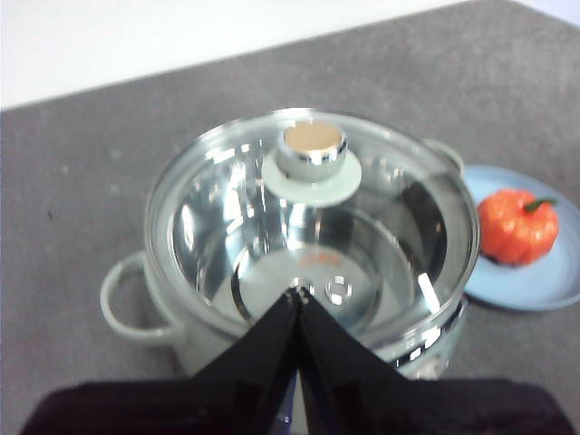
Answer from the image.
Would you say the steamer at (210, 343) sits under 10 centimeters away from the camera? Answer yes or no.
No
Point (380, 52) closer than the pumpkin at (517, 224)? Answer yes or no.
No
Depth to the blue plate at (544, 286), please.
41.3 centimeters
